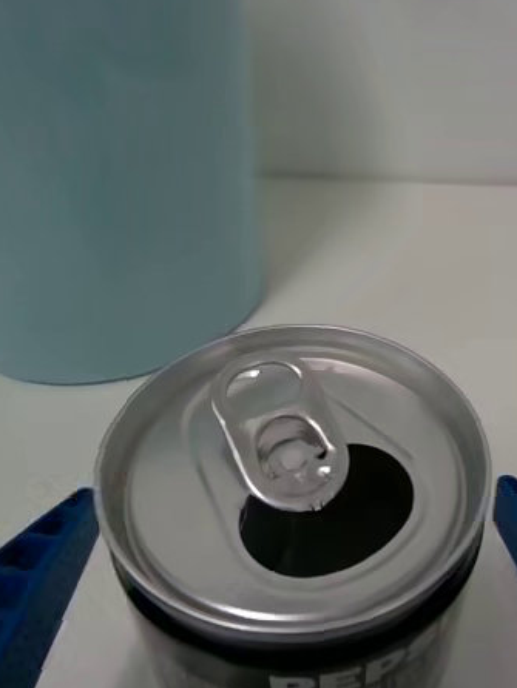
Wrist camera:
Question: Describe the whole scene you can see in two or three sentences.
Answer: A dark drink can with an open silver top is in the foreground, with blue gripper fingers on either side of it. Behind it to the left is a smooth, light blue rounded object. Both are on a plain white surface in front of a pale wall.

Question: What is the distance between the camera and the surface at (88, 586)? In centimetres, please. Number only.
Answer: 18.3

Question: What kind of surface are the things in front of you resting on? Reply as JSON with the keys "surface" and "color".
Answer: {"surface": "plain flat surface", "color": "white"}

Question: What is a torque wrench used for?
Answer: It tightens a bolt or nut to a specific amount of torque.

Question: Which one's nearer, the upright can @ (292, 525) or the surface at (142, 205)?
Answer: upright can @ (292, 525)

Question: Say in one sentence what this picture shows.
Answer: An opened Pepsi can stands between the blue fingers of a gripper, with a light blue rounded object behind it.

